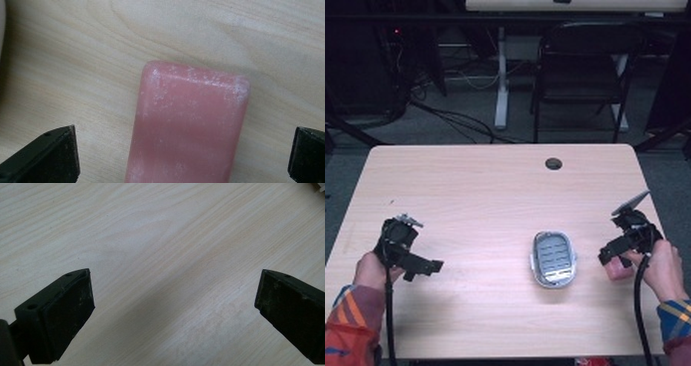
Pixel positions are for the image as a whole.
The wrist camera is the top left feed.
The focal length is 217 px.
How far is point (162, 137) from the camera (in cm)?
10.4
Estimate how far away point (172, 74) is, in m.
0.10
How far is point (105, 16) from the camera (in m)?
0.13
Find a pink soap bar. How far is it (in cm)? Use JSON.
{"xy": [187, 142], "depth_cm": 10.3}
